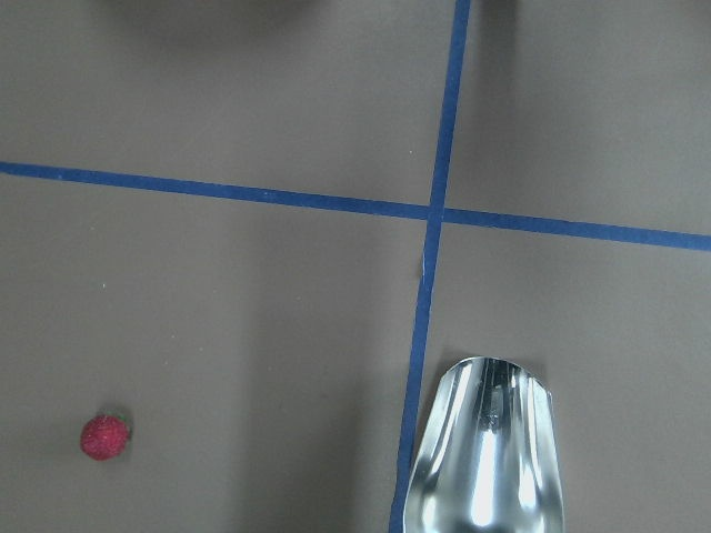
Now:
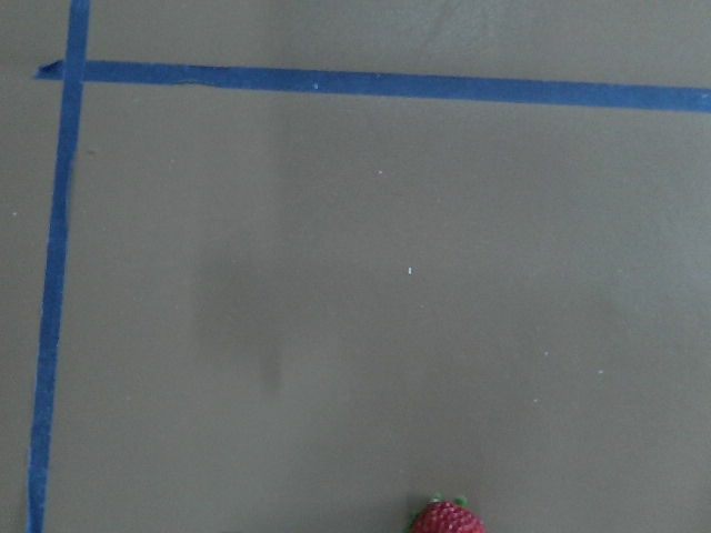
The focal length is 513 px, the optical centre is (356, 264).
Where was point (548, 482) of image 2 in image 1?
[170, 409]
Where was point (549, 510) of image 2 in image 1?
[170, 424]
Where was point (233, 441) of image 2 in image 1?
[9, 375]
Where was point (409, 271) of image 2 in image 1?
[104, 285]
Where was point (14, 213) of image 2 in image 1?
out of view
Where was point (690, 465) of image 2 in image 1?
[246, 404]
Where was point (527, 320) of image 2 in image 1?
[164, 316]
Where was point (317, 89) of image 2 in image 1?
[61, 178]
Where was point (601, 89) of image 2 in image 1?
[211, 186]
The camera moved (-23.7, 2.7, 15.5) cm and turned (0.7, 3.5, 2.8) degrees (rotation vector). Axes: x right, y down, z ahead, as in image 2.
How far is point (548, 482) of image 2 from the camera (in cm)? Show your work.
Same point in image 1: (170, 409)
Lens distortion: small
Without the rotation = (170, 409) rotated by (-0.7, -3.5, -2.8) degrees = (141, 429)
Disparity in x = 141 - 548 = -407 px
Pixels from centre = 141 - 356 = -215 px
Depth = (focal length * move right - pixels from centre * move ahead) / disparity = (513 * (-23.7) - (-215) * 15.5) / (-407) = (-12158.1 - (-3332.5)) / (-407) = -8825.6 / (-407) = 21.7 cm
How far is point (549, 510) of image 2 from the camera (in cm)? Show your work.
Same point in image 1: (170, 424)
Lens distortion: small
Without the rotation = (170, 424) rotated by (-0.7, -3.5, -2.8) degrees = (141, 445)
Disparity in x = 141 - 549 = -408 px
Pixels from centre = 141 - 356 = -215 px
Depth = (focal length * move right - pixels from centre * move ahead) / disparity = (513 * (-23.7) - (-215) * 15.5) / (-408) = (-12158.1 - (-3332.5)) / (-408) = -8825.6 / (-408) = 21.6 cm
